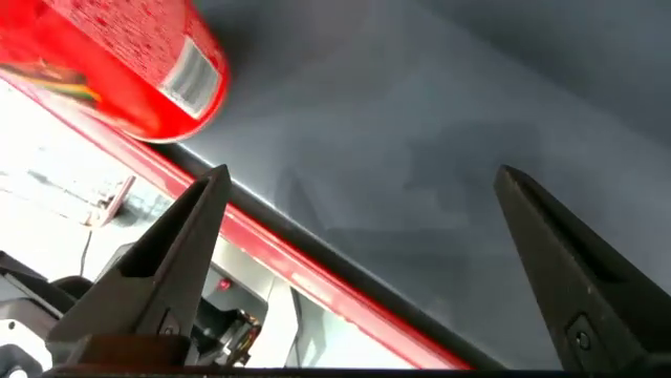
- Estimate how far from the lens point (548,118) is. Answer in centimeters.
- 17.8 centimeters
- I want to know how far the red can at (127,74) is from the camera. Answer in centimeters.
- 11.9 centimeters
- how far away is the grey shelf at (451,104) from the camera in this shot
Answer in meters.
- 0.179 meters
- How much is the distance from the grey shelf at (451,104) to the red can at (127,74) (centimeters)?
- 14.4 centimeters
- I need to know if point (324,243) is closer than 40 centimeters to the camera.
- yes
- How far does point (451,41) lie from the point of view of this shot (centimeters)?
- 18.4 centimeters
